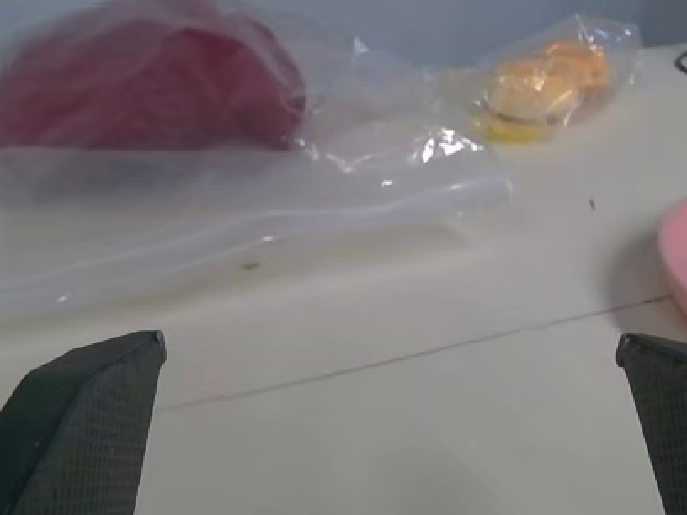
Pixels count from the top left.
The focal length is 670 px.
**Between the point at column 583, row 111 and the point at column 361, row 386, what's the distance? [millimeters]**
roughly 346 millimeters

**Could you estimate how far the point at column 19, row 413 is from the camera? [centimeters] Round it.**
Close to 7 centimeters.

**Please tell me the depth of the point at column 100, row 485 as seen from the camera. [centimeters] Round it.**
7 centimeters from the camera.

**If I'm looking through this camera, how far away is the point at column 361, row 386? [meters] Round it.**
Estimated at 0.25 meters.

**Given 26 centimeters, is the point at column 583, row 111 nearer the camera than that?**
nope

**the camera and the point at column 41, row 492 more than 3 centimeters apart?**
yep

